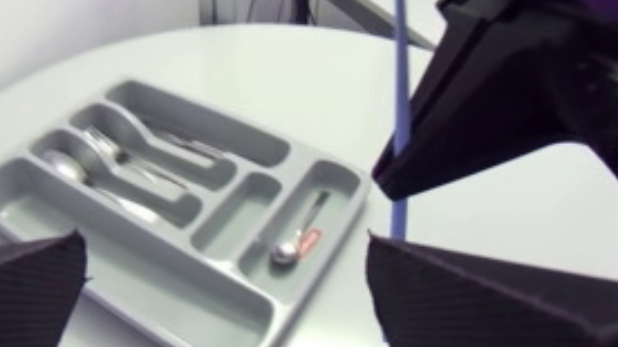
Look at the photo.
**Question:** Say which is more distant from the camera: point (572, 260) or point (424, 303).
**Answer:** point (572, 260)

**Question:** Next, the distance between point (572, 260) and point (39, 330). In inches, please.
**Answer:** 22.4 inches

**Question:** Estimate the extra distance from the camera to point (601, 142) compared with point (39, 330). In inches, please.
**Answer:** 2.8 inches

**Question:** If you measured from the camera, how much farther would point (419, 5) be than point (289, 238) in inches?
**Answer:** 20.8 inches

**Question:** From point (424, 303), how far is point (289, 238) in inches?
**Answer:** 17.4 inches

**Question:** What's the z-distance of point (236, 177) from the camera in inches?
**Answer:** 20.7 inches

